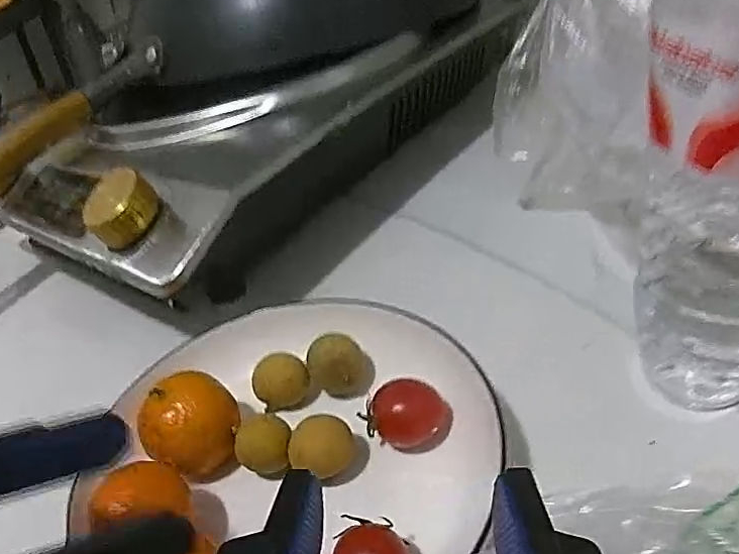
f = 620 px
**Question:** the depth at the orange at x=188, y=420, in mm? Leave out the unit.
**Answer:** 232

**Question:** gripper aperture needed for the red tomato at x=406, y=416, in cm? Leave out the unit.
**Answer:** 3.1

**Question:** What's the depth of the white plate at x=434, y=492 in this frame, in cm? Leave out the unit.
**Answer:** 22.7

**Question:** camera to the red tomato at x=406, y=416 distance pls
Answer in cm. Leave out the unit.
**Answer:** 23.4

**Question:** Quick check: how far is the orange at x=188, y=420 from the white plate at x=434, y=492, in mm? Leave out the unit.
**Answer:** 100

